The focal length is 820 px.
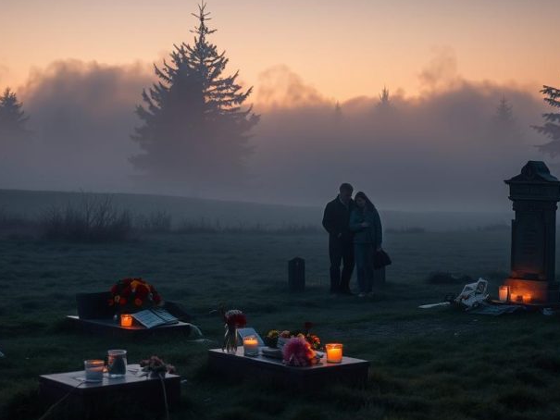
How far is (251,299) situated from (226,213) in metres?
43.7

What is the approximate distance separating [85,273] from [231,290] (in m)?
5.43

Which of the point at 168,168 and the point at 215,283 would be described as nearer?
the point at 215,283

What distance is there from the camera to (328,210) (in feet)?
69.0

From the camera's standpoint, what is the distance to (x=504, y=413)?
8553mm

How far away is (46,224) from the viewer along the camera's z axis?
34553 millimetres

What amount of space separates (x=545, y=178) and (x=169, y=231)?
2492 cm

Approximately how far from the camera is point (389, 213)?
76.8 meters

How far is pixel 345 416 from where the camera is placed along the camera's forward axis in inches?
339

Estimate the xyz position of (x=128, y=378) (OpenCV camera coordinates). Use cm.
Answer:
(-164, 183, 886)

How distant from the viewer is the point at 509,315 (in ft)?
53.1

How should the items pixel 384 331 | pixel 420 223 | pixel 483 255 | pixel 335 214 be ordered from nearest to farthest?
1. pixel 384 331
2. pixel 335 214
3. pixel 483 255
4. pixel 420 223

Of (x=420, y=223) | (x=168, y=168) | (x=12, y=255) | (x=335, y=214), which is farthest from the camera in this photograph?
(x=168, y=168)

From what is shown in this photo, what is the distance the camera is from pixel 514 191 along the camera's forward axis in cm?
1755

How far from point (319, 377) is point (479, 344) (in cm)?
429

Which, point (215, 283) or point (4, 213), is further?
point (4, 213)

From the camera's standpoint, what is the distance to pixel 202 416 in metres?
8.80

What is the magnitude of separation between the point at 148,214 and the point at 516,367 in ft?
156

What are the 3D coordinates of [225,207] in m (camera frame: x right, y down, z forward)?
(-4.38, -0.18, 65.54)

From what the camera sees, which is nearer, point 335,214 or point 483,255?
point 335,214

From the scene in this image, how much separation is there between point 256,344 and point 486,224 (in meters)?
56.1

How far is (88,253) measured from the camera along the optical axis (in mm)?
28970

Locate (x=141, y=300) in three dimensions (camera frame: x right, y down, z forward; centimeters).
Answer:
(-242, 157, 1427)
